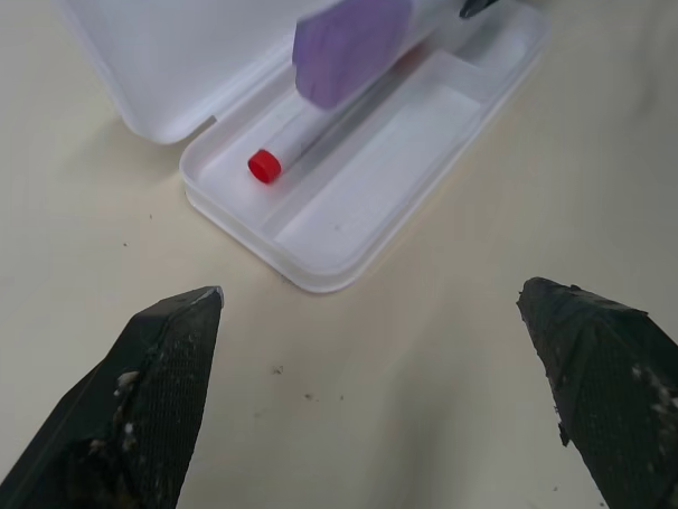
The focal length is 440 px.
<question>does the camera sit more than 100 mm from the red marker
Return a boolean. Write skip for anything that's not in the picture.</question>
<answer>True</answer>
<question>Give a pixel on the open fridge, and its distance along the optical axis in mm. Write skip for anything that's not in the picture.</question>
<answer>skip</answer>
<question>does the surface at <259, 140> exceed 300 mm in distance from the camera
Return a boolean.</question>
<answer>False</answer>
<question>Order the surface at <304, 320> and the surface at <676, 9> by distance to the camera: which is closest?</question>
<answer>The surface at <304, 320></answer>
